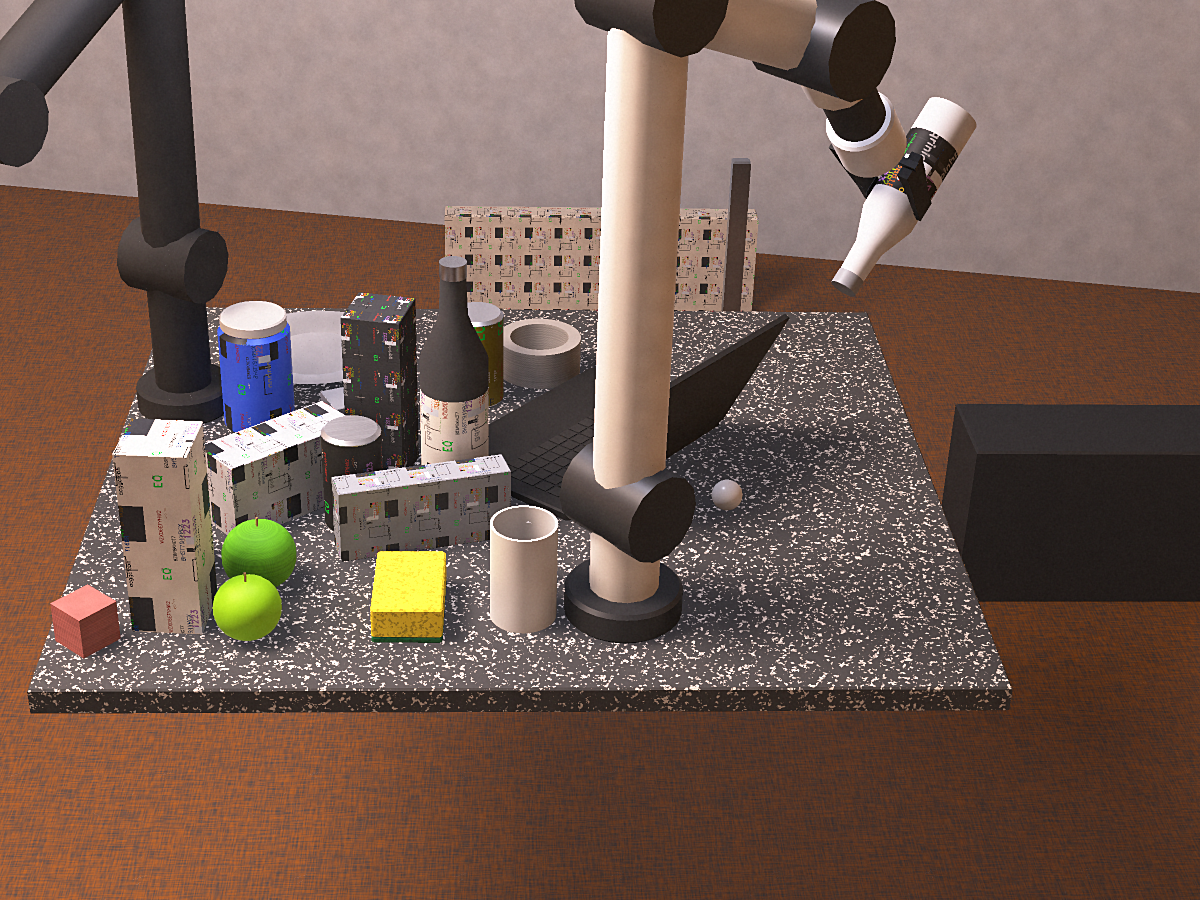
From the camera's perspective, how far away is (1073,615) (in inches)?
134.38

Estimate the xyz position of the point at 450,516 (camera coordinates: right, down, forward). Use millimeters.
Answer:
(-164, 73, 2062)

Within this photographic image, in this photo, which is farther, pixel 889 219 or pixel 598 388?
pixel 889 219

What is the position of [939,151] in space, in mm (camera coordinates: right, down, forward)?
(364, -320, 2016)

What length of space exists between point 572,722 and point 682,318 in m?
0.817

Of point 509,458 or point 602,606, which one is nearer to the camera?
point 602,606

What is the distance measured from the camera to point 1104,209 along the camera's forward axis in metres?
4.597

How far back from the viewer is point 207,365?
2307mm

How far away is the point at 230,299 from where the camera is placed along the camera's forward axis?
14.649 ft

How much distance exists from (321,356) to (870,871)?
3.708 ft

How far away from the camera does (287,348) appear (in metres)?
2.247

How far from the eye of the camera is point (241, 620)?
187.8 cm

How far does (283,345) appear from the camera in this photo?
2236 mm

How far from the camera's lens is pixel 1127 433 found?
3.355m

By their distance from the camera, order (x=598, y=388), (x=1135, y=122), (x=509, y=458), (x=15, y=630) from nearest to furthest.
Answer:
(x=598, y=388) < (x=509, y=458) < (x=15, y=630) < (x=1135, y=122)

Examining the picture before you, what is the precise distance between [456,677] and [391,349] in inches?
16.61

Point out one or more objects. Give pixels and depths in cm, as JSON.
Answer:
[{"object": "bottle", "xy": [453, 376], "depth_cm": 204.1}]

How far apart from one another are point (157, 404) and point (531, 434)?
456 millimetres
